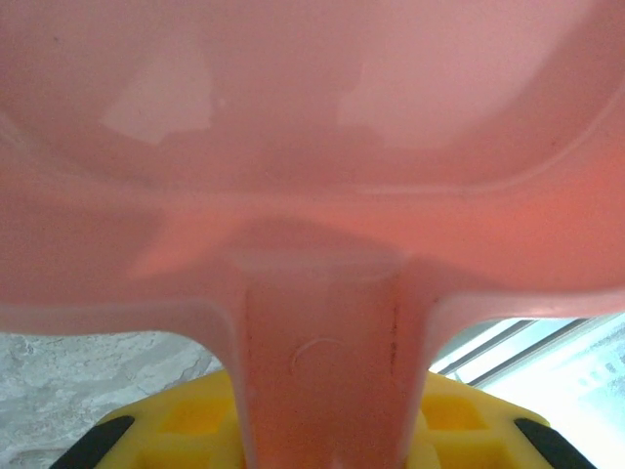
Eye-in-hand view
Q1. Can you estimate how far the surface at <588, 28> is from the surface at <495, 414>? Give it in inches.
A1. 2.8 inches

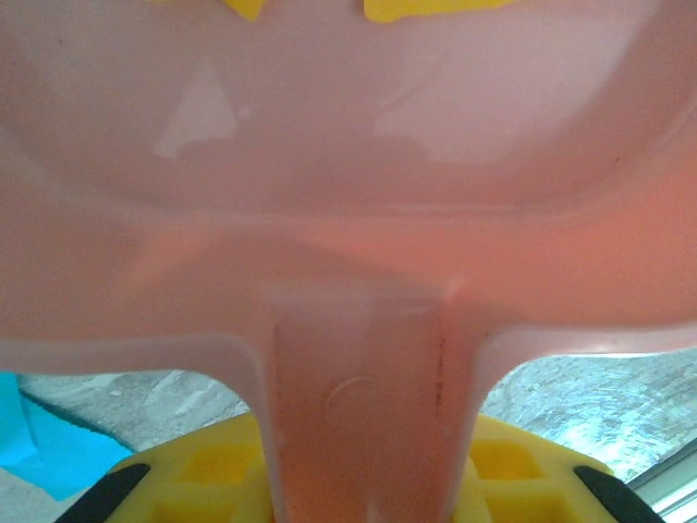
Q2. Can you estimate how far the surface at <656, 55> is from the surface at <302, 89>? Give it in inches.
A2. 2.3 inches

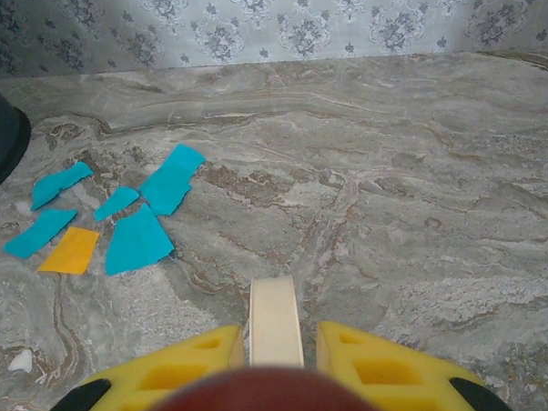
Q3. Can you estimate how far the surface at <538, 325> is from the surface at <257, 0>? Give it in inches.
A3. 17.4 inches

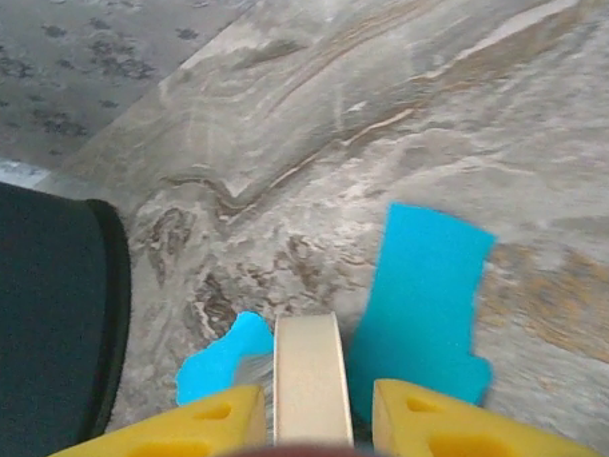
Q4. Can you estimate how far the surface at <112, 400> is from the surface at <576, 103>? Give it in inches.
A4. 11.8 inches

